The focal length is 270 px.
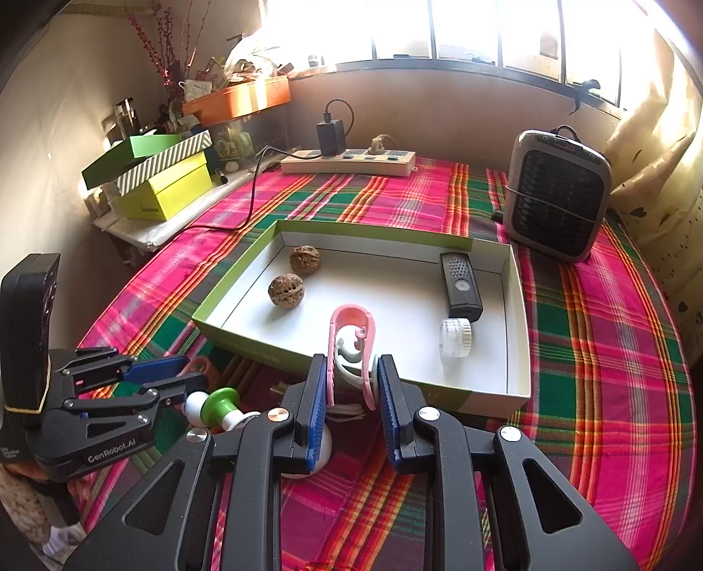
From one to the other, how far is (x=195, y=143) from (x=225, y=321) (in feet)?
1.40

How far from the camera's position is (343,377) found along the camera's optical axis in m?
0.11

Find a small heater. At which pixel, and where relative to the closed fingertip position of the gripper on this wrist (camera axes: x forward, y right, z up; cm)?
(558, 193), offset (6.6, 20.7, 13.7)

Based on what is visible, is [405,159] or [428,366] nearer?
[428,366]

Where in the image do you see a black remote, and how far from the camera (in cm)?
[461,286], 19.9 cm

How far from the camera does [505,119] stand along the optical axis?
391 millimetres

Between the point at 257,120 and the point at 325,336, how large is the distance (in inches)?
23.03

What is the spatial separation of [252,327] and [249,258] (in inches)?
2.69

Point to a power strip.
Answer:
[349,160]

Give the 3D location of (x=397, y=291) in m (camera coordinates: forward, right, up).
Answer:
(0.232, 0.042, 0.003)

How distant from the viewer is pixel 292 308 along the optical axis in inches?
9.09

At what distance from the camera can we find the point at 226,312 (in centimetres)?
22.5

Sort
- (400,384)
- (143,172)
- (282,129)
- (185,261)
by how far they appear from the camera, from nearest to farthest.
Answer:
(400,384) < (185,261) < (143,172) < (282,129)

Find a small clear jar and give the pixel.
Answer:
(454, 337)

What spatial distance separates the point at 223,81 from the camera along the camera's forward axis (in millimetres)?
406

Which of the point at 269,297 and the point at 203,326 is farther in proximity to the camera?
the point at 269,297

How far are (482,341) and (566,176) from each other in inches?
7.28

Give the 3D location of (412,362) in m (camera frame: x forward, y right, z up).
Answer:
(0.183, 0.045, -0.048)

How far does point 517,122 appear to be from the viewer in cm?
38.0

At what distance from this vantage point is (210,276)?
0.28m

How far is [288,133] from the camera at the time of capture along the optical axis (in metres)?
0.63
